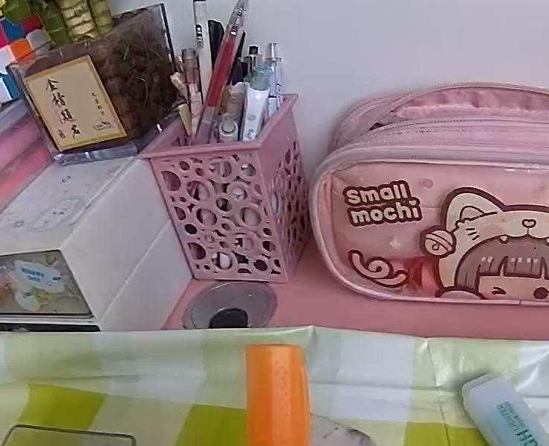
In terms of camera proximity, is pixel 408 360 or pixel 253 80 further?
pixel 253 80

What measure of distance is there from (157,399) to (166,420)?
1.6 centimetres

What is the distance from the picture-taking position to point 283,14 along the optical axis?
1.037 feet

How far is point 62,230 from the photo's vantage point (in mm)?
262

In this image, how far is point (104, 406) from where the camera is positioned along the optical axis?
0.283 meters

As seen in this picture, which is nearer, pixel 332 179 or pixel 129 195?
pixel 332 179

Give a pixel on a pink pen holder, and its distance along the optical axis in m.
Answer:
(231, 209), 0.328 m

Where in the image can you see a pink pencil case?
(515, 224)

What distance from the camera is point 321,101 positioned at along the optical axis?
34.1 centimetres

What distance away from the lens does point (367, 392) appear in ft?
0.837

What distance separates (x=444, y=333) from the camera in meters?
0.277

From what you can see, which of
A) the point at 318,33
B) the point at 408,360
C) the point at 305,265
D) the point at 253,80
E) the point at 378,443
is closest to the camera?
the point at 378,443

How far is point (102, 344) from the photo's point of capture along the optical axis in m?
0.271

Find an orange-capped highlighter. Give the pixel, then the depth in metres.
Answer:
(277, 426), 0.121 metres

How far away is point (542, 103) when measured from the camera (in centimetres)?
26.5

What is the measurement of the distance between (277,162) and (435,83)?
0.105 meters

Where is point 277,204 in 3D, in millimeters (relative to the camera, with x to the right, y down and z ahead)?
(2, -11, 326)

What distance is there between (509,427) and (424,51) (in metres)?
0.209

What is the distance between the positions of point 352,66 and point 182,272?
0.168 metres

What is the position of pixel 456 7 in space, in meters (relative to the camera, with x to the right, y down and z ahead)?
(0.099, -0.125, 0.286)

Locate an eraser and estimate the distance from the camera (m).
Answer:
(343, 444), 0.223 m
